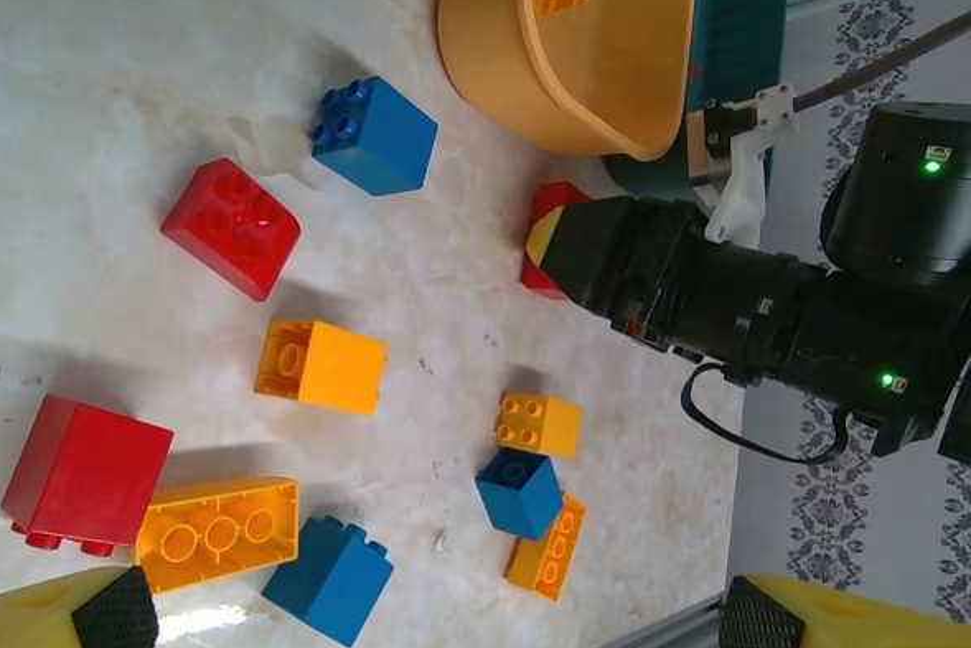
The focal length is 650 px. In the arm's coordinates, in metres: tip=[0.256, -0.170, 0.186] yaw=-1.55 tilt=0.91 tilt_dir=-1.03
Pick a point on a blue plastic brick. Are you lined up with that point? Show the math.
Blue plastic brick: at (335, 582)
Spot straight below the gripper: (77, 464)
Error right in the image ≈ 0.096 m
Error up in the image ≈ -0.062 m
Image right, in the arm's axes = (cos(yaw), sin(yaw)) = (cos(-1.55), sin(-1.55)) = (0.021, -1.000)
Image up, in the arm's axes = (-sin(yaw), cos(yaw)) = (1.000, 0.021)
Move = error right · image right + error up · image up = 0.096 · (0.021, -1.000) + (-0.062) · (1.000, 0.021) = (-0.060, -0.097) m
Goal = tip + move = (0.256, -0.170) + (-0.060, -0.097) = (0.196, -0.267) m
Length of the move = √((-0.060)² + (-0.097)²) = 0.114 m
Lined up (within 0.02 m)? 0.114 ≥ 0.02, so no
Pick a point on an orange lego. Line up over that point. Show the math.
Orange lego: at (215, 530)
Spot straight below the gripper: (77, 464)
Error right in the image ≈ 0.051 m
Error up in the image ≈ -0.033 m
Image right, in the arm's axes = (cos(yaw), sin(yaw)) = (cos(-1.55), sin(-1.55)) = (0.021, -1.000)
Image up, in the arm's axes = (-sin(yaw), cos(yaw)) = (1.000, 0.021)
Move = error right · image right + error up · image up = 0.051 · (0.021, -1.000) + (-0.033) · (1.000, 0.021) = (-0.032, -0.052) m
Goal = tip + move = (0.256, -0.170) + (-0.032, -0.052) = (0.224, -0.222) m
Length of the move = √((-0.032)² + (-0.052)²) = 0.061 m
Lined up before moving (within 0.02 m)? 0.061 ≥ 0.02, so no
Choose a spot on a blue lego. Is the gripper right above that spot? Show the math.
Blue lego: at (518, 485)
Spot straight below the gripper: (77, 464)
Error right in the image ≈ 0.222 m
Error up in the image ≈ -0.044 m
Image right, in the arm's axes = (cos(yaw), sin(yaw)) = (cos(-1.55), sin(-1.55)) = (0.021, -1.000)
Image up, in the arm's axes = (-sin(yaw), cos(yaw)) = (1.000, 0.021)
Move = error right · image right + error up · image up = 0.222 · (0.021, -1.000) + (-0.044) · (1.000, 0.021) = (-0.039, -0.223) m
Goal = tip + move = (0.256, -0.170) + (-0.039, -0.223) = (0.217, -0.393) m
Length of the move = √((-0.039)² + (-0.223)²) = 0.226 m
Lined up (within 0.02 m)? 0.226 ≥ 0.02, so no
